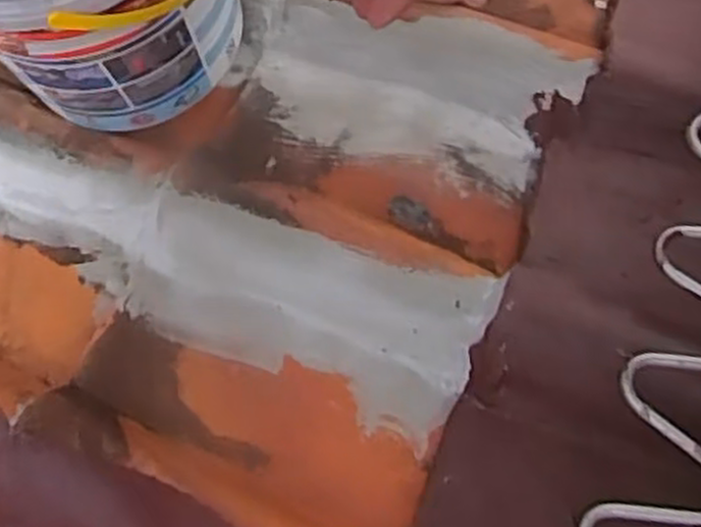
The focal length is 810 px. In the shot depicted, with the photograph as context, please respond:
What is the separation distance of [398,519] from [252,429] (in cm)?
10.4

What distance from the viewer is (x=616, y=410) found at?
1.514 ft

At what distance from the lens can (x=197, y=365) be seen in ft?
1.769

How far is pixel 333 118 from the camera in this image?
0.594 meters

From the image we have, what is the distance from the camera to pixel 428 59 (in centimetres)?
59.1

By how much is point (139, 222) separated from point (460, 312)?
235mm

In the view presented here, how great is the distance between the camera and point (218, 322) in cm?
54.6

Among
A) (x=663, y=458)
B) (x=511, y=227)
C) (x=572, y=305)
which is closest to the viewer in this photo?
(x=663, y=458)

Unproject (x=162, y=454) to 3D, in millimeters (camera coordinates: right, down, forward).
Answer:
(-111, 109, 489)

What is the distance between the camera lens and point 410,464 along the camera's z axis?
503 millimetres

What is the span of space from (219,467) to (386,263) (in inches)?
6.19

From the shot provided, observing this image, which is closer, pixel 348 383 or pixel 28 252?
pixel 348 383

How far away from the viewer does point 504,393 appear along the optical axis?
1.632 feet

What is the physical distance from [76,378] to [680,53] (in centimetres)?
46.4

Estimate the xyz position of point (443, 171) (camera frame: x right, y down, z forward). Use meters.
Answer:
(0.065, -0.066, 0.574)

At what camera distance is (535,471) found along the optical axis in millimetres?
480

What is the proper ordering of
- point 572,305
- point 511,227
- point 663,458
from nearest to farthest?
point 663,458 → point 572,305 → point 511,227

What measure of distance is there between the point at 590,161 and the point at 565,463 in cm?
20.1

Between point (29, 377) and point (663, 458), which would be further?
point (29, 377)

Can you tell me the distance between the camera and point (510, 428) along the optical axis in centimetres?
49.3

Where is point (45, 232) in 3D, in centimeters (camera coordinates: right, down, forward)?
(-22.7, -2.4, 59.9)

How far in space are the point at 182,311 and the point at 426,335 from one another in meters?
0.164

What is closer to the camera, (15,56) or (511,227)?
(15,56)
